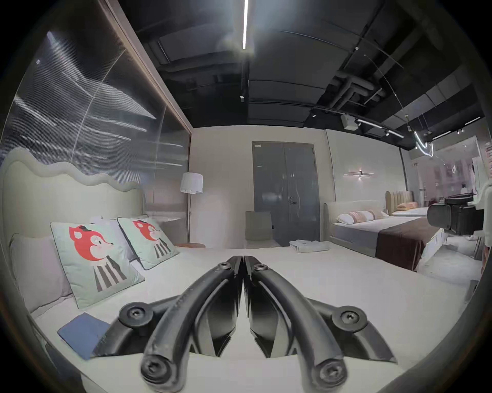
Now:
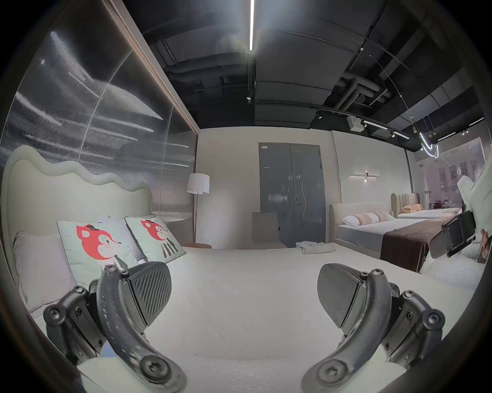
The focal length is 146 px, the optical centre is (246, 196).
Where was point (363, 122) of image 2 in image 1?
[357, 121]
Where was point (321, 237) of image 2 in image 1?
[315, 235]
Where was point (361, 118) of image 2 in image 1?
[356, 116]
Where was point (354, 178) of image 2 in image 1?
[348, 177]
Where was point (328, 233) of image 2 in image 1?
[323, 231]
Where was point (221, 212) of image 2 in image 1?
[214, 211]
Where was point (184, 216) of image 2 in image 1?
[177, 216]
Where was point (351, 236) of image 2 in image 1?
[346, 234]
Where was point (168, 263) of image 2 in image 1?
[161, 263]
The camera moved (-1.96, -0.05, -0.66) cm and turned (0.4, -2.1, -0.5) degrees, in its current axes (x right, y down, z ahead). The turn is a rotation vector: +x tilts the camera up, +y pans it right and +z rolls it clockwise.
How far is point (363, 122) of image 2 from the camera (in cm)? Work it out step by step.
Match in image 1: (357, 121)
Lens distortion: too large to triangulate
Depth by eye ≈ 218.1 cm
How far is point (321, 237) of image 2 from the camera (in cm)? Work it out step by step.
Match in image 1: (315, 235)
Lens distortion: too large to triangulate
Depth by eye ≈ 286.1 cm
